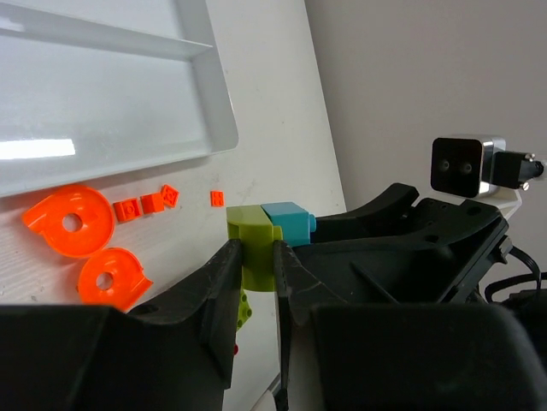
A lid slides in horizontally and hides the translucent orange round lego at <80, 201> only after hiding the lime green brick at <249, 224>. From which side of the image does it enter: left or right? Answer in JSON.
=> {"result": "right"}
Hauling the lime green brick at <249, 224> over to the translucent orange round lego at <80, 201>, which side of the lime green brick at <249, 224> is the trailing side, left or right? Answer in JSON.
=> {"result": "right"}
